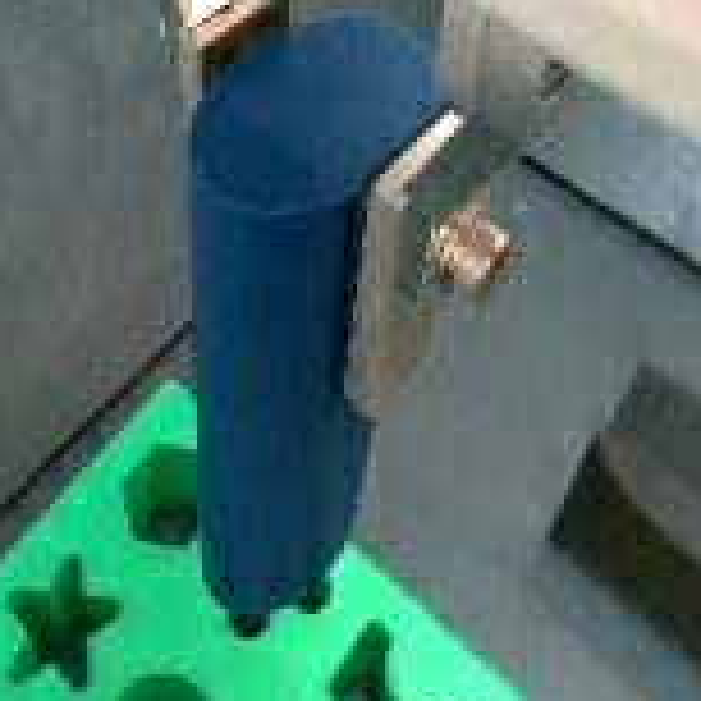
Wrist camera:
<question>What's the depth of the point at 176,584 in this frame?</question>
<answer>344 mm.</answer>
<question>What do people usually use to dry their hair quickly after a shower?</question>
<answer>A hair dryer</answer>
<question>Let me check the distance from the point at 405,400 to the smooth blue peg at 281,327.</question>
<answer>365 mm.</answer>
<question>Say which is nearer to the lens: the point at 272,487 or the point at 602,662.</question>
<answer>The point at 272,487.</answer>
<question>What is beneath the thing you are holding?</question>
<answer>A green board with shaped holes</answer>
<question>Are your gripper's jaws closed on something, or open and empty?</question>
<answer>Closed on something</answer>
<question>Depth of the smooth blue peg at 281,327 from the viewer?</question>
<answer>127 mm.</answer>
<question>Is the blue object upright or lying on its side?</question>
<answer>The blue object is upright.</answer>
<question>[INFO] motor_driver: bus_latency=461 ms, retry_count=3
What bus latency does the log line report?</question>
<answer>461 ms</answer>
